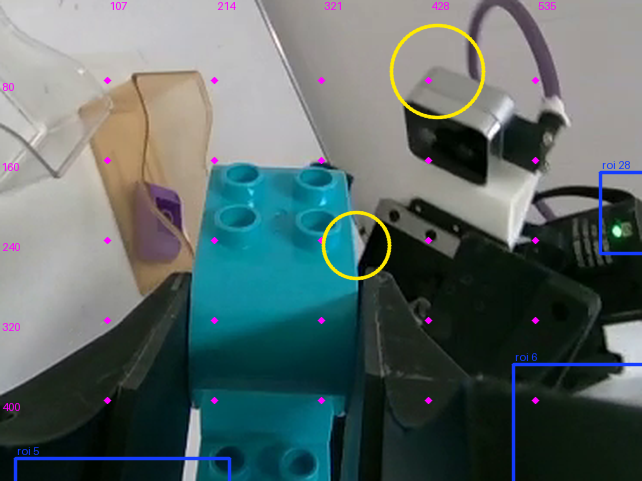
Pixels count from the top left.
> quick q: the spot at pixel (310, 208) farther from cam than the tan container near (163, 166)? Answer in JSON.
{"result": false}
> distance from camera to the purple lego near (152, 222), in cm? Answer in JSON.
{"result_cm": 50.2}
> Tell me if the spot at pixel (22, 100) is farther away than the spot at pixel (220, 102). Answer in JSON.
{"result": false}
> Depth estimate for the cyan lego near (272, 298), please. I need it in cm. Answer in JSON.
{"result_cm": 13.1}
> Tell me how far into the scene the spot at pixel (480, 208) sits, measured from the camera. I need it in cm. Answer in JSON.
{"result_cm": 30.8}
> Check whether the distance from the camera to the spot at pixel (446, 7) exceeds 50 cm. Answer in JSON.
{"result": true}
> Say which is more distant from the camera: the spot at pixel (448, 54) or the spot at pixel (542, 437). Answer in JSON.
{"result": "spot at pixel (448, 54)"}
